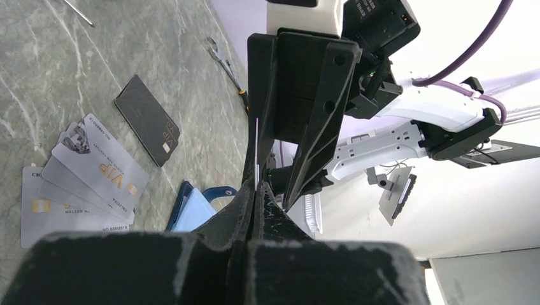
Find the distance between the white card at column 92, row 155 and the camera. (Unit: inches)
Maybe 9.1 in.
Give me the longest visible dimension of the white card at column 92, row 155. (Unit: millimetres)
Roughly 82 mm.
